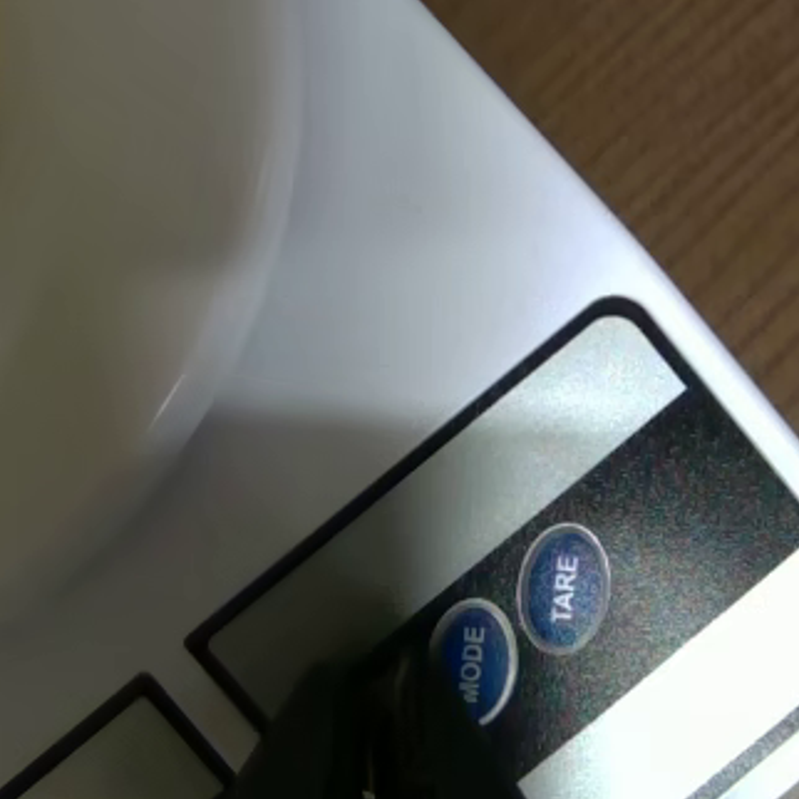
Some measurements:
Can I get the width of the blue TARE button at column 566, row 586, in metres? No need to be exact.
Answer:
Just about 0.01 m.
